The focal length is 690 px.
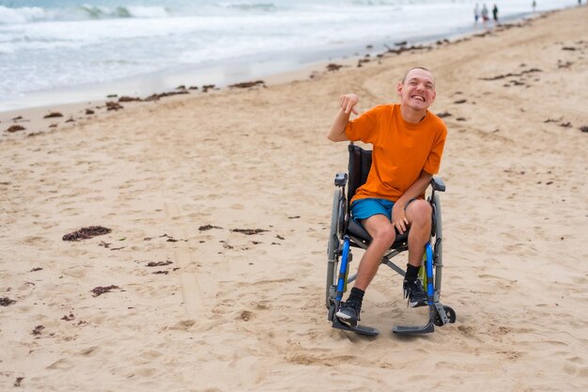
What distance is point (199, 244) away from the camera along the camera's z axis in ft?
18.7

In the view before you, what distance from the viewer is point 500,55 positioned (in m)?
17.7

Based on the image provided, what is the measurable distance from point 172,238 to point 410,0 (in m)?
73.0

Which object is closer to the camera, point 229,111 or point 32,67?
point 229,111

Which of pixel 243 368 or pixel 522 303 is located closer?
pixel 243 368

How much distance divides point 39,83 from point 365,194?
1391 centimetres

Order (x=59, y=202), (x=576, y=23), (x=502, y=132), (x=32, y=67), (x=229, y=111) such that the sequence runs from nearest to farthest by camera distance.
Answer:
1. (x=59, y=202)
2. (x=502, y=132)
3. (x=229, y=111)
4. (x=32, y=67)
5. (x=576, y=23)

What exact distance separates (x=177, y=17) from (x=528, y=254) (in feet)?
133

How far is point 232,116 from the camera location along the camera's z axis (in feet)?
37.9

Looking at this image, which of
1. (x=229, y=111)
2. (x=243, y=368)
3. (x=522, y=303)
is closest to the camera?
(x=243, y=368)

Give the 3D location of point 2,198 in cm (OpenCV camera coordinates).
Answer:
(-301, 3, 709)

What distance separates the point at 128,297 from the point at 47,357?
0.89 meters

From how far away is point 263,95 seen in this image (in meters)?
13.7

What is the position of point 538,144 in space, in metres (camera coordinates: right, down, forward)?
(3.18, -0.67, 8.95)

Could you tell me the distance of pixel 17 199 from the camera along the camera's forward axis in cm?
705

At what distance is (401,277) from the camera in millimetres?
5062

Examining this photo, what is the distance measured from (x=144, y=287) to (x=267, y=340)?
122 centimetres

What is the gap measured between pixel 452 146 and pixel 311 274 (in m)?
4.69

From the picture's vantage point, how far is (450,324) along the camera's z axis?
165 inches

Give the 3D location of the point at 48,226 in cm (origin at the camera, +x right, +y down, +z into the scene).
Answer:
(-221, 27, 618)

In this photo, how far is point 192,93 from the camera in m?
14.4

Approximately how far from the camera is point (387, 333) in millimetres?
4082

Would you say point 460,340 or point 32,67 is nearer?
point 460,340
